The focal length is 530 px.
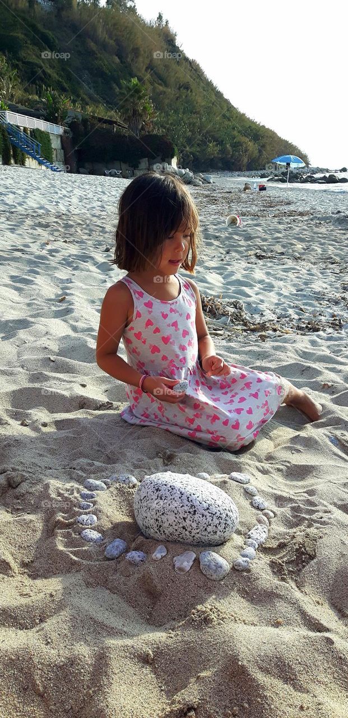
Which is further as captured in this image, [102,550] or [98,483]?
[98,483]

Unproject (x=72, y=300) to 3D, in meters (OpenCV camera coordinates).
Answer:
(-0.91, -0.53, 4.76)

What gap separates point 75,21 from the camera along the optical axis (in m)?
60.0

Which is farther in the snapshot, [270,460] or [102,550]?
[270,460]

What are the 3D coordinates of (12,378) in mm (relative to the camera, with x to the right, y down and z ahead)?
(-960, 115, 3131)

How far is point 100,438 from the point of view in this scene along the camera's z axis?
8.45 ft

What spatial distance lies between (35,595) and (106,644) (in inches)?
11.7

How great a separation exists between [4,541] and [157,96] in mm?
63352

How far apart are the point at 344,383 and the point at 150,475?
73.6 inches

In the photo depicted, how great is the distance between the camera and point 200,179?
31.2 m

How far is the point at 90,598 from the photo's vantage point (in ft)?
5.18

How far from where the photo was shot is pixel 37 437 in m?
2.54

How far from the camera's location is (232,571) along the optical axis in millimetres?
1721

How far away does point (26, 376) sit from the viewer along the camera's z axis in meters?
3.18

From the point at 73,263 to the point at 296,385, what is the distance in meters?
3.55

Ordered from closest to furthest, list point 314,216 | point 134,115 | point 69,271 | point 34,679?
point 34,679 < point 69,271 < point 314,216 < point 134,115

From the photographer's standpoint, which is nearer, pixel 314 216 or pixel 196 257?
pixel 196 257

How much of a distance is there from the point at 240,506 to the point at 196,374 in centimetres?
94

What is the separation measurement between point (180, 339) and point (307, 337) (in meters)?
1.94

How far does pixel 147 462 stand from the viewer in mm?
2369

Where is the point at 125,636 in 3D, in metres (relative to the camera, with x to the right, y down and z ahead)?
(-0.13, 0.76, 1.44)

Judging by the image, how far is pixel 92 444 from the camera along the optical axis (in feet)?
8.29

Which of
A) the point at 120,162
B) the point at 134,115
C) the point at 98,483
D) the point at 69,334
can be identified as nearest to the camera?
the point at 98,483
